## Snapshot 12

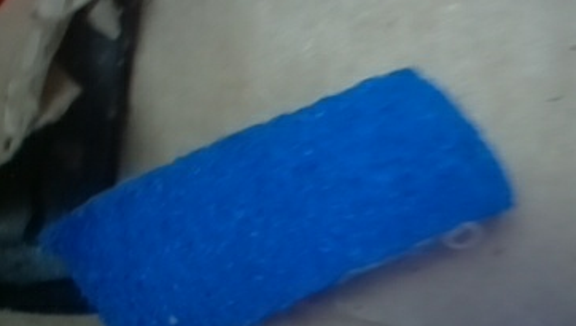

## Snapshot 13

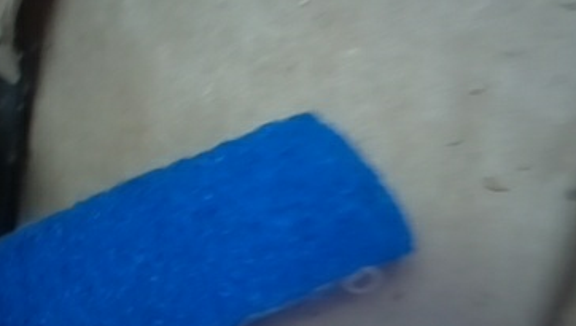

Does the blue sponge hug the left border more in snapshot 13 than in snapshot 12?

yes

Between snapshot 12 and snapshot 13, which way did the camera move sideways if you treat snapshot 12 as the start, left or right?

right

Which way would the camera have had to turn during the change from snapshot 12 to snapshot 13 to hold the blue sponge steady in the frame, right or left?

left

